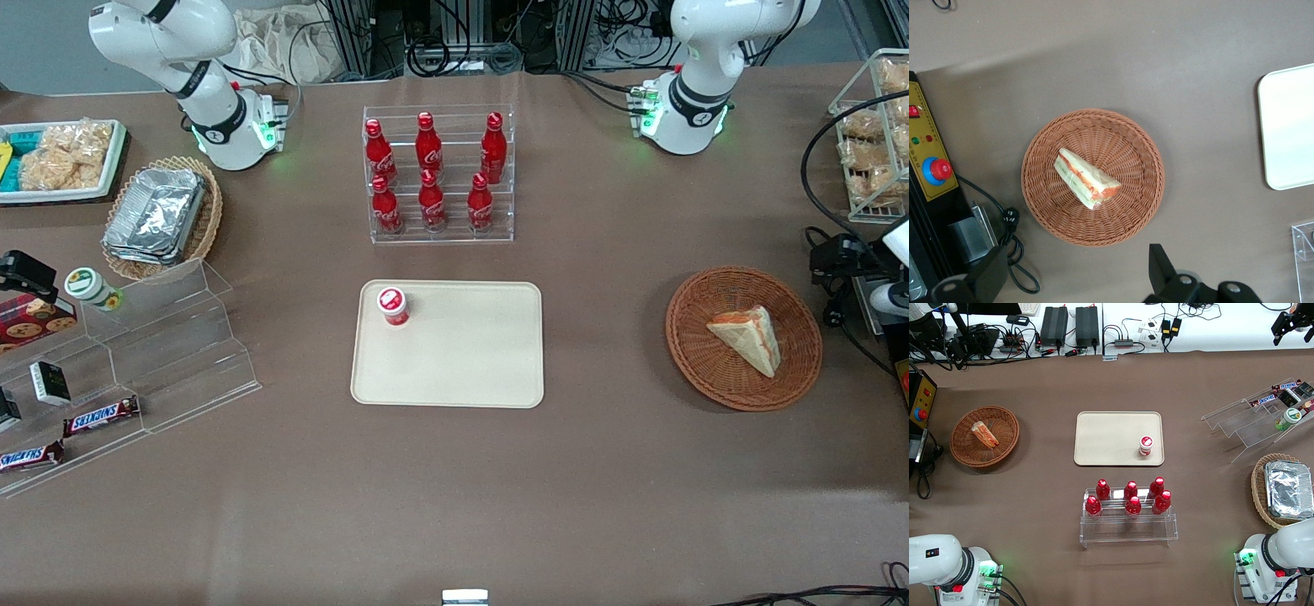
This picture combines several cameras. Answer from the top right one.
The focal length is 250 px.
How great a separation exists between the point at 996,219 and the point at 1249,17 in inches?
27.92

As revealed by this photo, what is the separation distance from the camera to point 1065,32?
0.507 meters

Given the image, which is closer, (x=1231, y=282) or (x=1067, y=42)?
(x=1231, y=282)

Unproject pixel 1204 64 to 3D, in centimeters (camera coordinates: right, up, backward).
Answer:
(19.5, 19.3, -52.0)

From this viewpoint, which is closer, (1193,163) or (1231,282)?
(1231,282)

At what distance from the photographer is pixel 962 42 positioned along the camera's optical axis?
1.663 feet

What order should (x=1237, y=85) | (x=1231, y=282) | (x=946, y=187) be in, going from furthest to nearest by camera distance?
(x=1237, y=85)
(x=946, y=187)
(x=1231, y=282)

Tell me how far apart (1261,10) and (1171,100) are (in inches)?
10.02

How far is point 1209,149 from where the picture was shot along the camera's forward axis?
55.1 centimetres

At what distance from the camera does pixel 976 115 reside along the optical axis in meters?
0.532

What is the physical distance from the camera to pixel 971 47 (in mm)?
509

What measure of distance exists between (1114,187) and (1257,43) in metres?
0.426

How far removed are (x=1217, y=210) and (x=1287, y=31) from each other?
0.411m

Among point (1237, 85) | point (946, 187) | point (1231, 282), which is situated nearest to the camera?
point (1231, 282)

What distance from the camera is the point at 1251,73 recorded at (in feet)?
1.719

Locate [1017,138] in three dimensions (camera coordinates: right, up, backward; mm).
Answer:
(-213, 35, -541)

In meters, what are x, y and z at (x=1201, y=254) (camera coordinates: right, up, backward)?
(0.215, -0.242, -0.593)

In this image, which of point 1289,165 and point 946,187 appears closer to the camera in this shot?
point 946,187

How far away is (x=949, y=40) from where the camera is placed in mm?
506

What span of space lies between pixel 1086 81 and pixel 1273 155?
451 mm

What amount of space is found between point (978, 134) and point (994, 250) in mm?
473

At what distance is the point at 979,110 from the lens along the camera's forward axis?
0.530m

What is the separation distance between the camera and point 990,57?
513 millimetres
